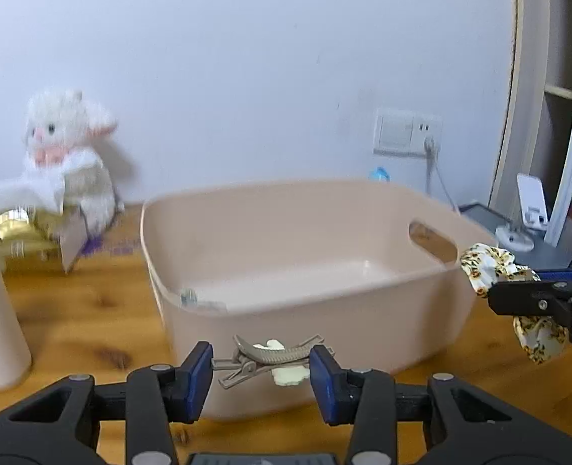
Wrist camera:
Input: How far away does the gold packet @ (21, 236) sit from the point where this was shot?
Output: 39.7 cm
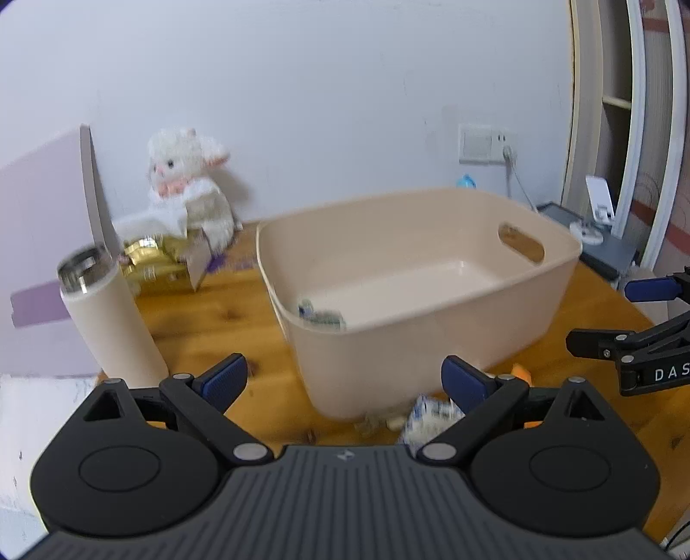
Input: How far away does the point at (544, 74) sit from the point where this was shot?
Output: 57.5 cm
